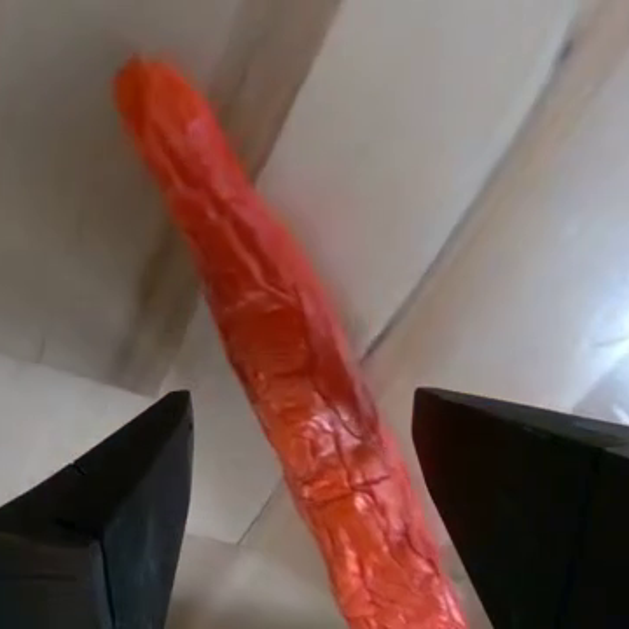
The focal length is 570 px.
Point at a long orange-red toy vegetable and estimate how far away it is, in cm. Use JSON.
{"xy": [243, 297], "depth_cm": 8.7}
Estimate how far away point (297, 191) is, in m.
0.09
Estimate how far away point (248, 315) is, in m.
0.09
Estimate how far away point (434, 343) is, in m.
0.11
